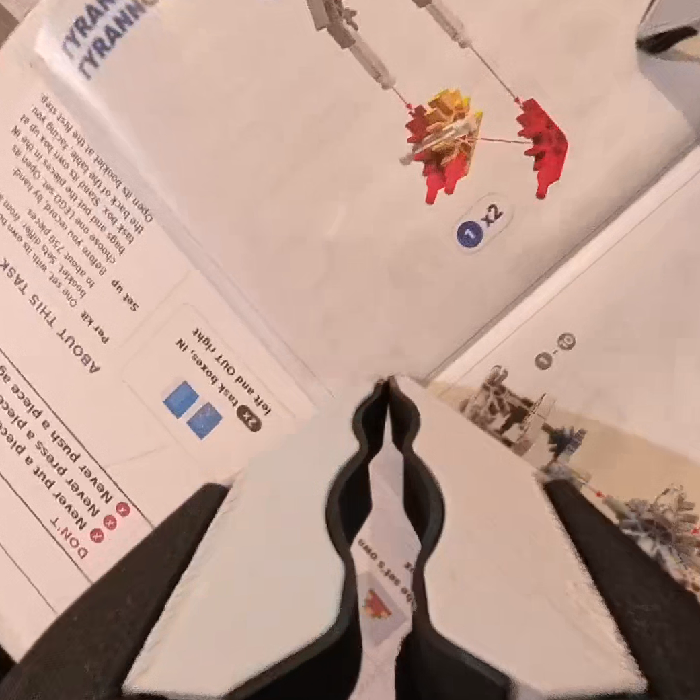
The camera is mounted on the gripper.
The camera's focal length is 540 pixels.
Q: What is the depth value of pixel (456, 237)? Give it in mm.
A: About 156 mm.
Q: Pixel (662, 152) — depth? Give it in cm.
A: About 15 cm.
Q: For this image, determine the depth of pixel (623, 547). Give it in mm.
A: About 75 mm.
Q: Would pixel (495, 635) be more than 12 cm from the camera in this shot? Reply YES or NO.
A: NO.
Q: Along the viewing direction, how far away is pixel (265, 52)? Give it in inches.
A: About 7 in.
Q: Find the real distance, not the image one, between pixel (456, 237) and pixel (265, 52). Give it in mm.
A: About 77 mm.
